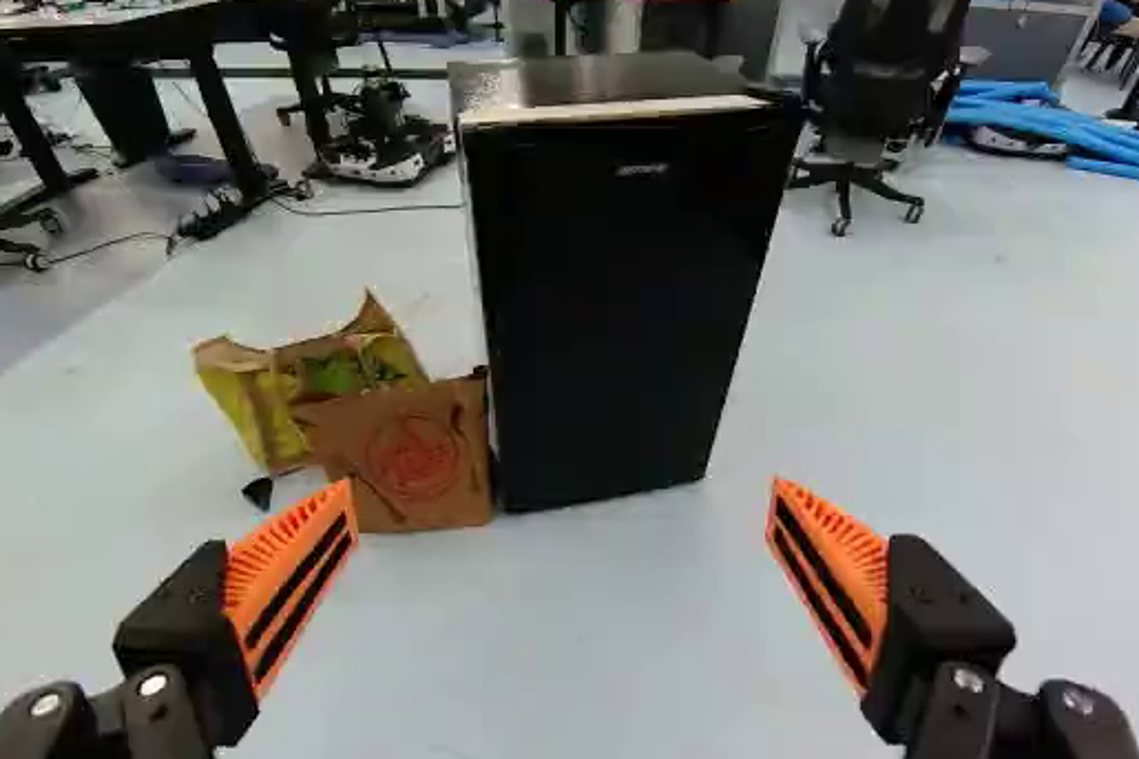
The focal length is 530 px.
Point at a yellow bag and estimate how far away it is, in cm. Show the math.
Position in the image: (268, 410)
Edge pixels: (228, 420), (388, 314)
Apparent size = √((388 − 228)² + (420 − 314)²) = 192 px
True size ≈ 43.1 cm
Distance from the camera = focal length × true size / apparent size = 530 × 43.1 / 192 = 119.0 cm
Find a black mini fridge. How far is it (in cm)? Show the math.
Position in the image: (613, 315)
Edge pixels: (479, 287), (767, 255)
Apparent size = √((767 − 479)² + (287 − 255)²) = 290 px
True size ≈ 45.2 cm
Distance from the camera = focal length × true size / apparent size = 530 × 45.2 / 290 = 82.6 cm
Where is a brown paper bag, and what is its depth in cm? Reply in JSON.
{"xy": [405, 459], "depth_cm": 104.1}
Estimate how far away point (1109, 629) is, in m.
0.944
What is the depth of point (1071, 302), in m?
1.760
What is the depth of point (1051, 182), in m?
2.545
